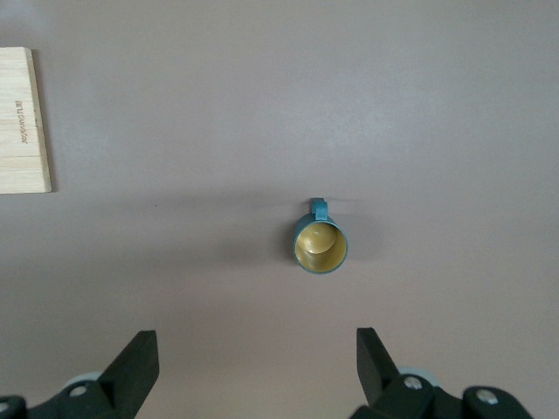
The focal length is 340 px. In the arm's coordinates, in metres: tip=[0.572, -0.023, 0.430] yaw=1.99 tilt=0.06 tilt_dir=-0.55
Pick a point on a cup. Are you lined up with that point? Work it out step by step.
Cup: pixel (320, 242)
Spot straight below the gripper: (285, 207)
Gap right in the picture ≈ 0.061 m
Gap up in the picture ≈ -0.061 m
Picture right, in the arm's axes = (cos(yaw), sin(yaw)) = (cos(1.99), sin(1.99)) = (-0.407, 0.913)
Picture up, in the arm's axes = (-sin(yaw), cos(yaw)) = (-0.913, -0.407)
Move = gap right · picture right + gap up · picture up = 0.061 · (-0.407, 0.913) + (-0.061) · (-0.913, -0.407) = (0.031, 0.081) m
Target = tip + move = (0.572, -0.023) + (0.031, 0.081) = (0.603, 0.058) m
Distance to move = √(0.031² + 0.081²) = 0.087 m
Lined up (within 0.02 m)? 0.087 ≥ 0.02, so no
